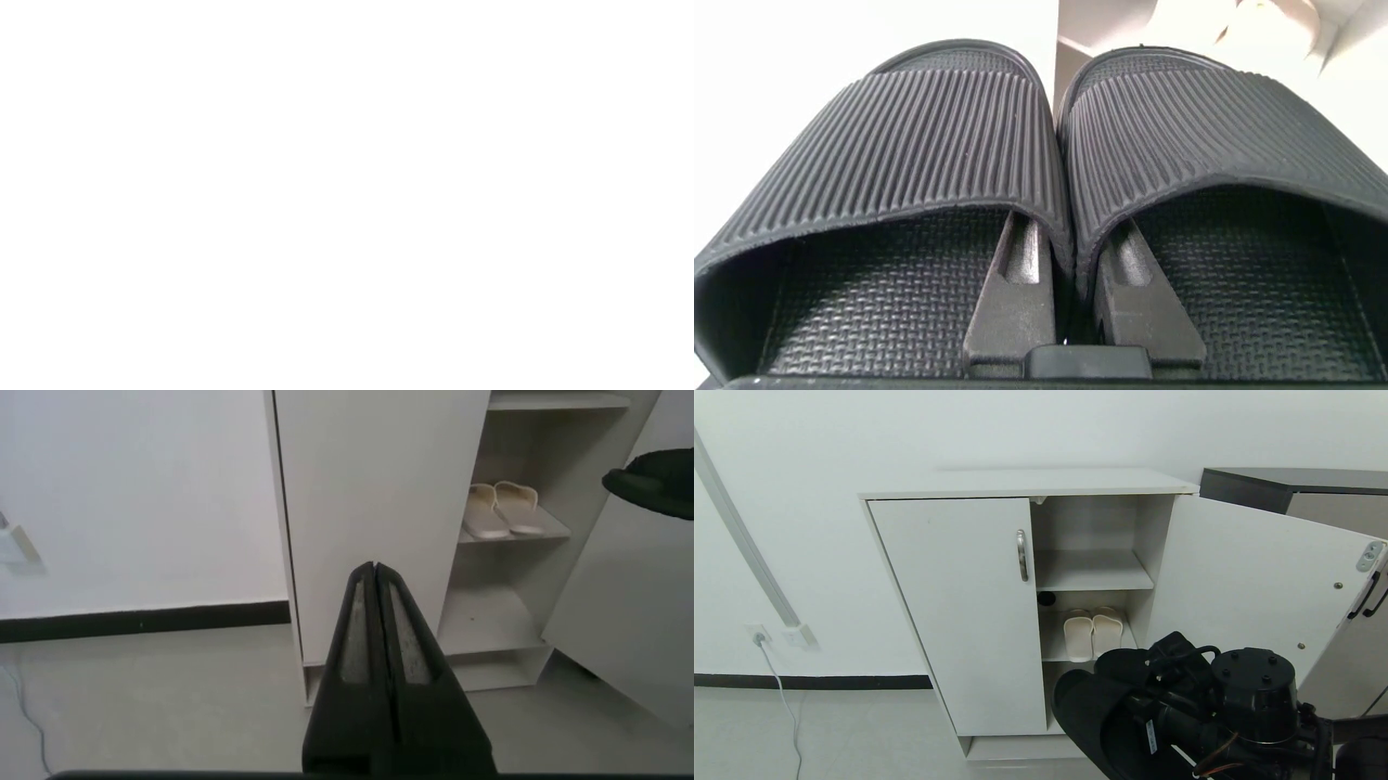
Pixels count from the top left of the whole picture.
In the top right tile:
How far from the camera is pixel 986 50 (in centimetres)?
14.5

